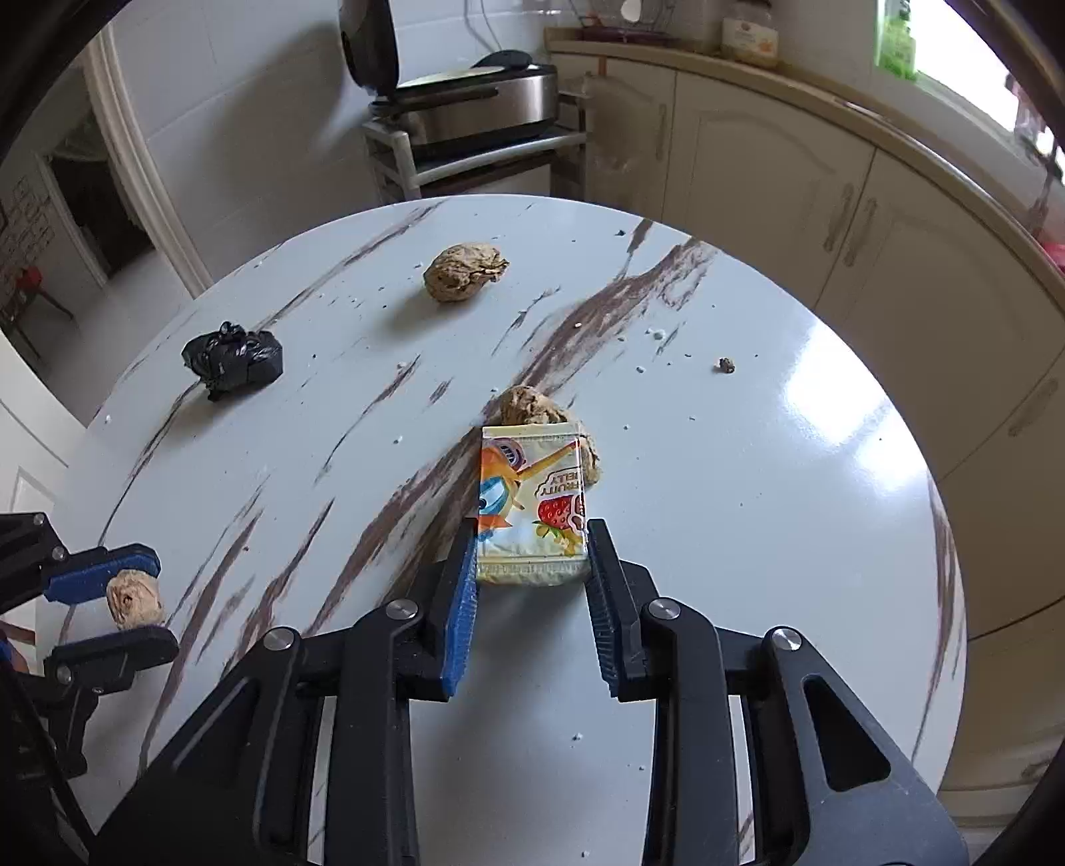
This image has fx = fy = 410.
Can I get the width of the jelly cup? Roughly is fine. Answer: Roughly 3 cm.
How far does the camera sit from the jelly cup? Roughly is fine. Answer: I'd estimate 11 cm.
